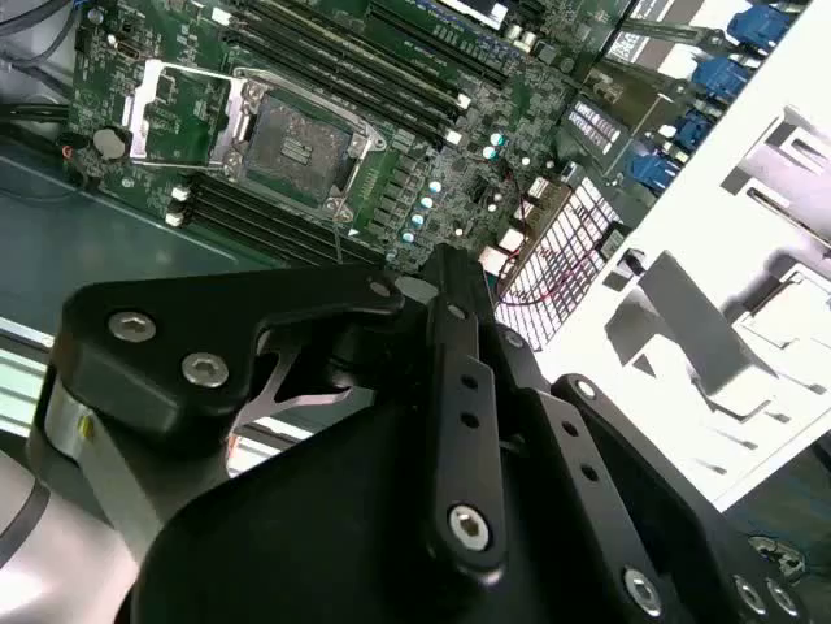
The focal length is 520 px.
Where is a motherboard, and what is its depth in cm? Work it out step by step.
Position in the image: (292, 130)
Opposite edges: (72, 135), (553, 135)
Size in the image = 553 - 72 = 481 px
Actual size ≈ 31.6 cm
Depth = focal length · actual size / size in the image = 520 · 31.6 / 481 = 34.2 cm
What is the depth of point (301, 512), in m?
0.064
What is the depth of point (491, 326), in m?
0.124
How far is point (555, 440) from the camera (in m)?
0.086
